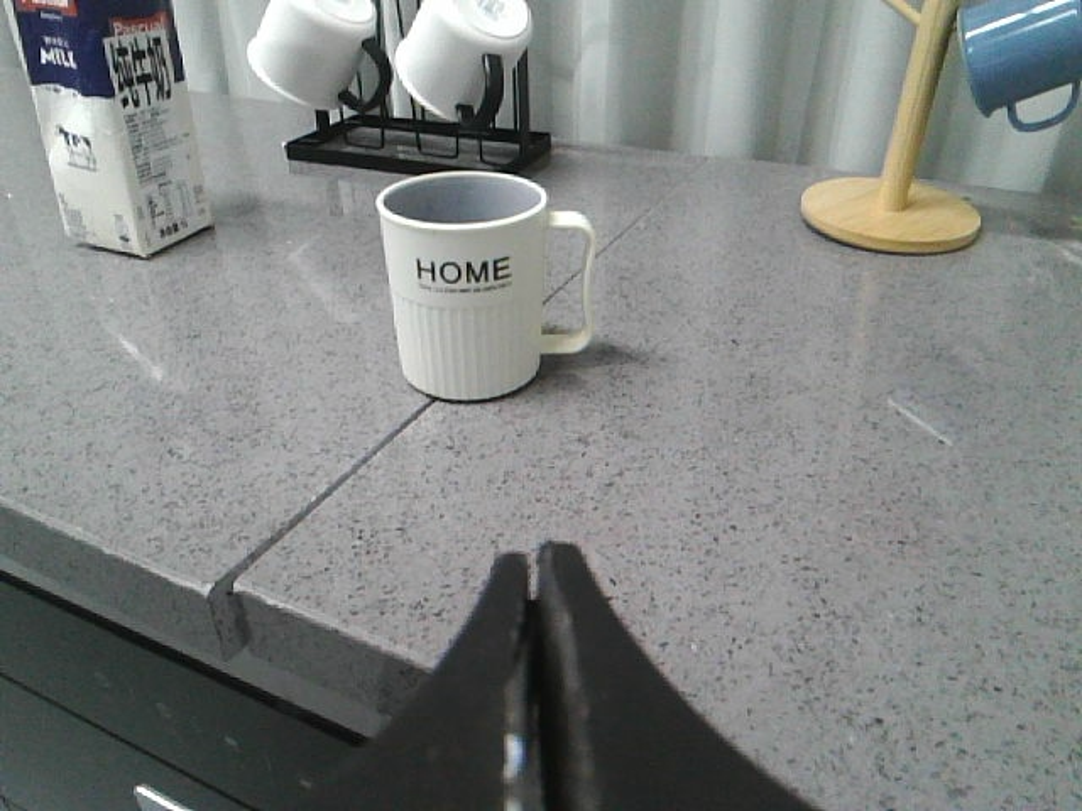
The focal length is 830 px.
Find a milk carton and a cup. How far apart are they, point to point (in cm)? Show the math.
Milk carton: pixel (98, 58), depth ≈ 51.8 cm
Cup: pixel (464, 232), depth ≈ 37.2 cm
Difference in the image plane ≈ 27.2 cm
Depth difference = 51.8 − 37.2 = 14.6 cm
Distance = √(difference in the image plane² + depth difference²) = √(27.2² + 14.6²) = 30.9 cm
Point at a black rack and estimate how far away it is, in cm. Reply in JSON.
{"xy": [384, 142], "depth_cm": 82.5}
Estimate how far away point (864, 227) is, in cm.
58.7
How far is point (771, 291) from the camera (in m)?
0.532
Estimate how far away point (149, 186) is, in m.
0.575
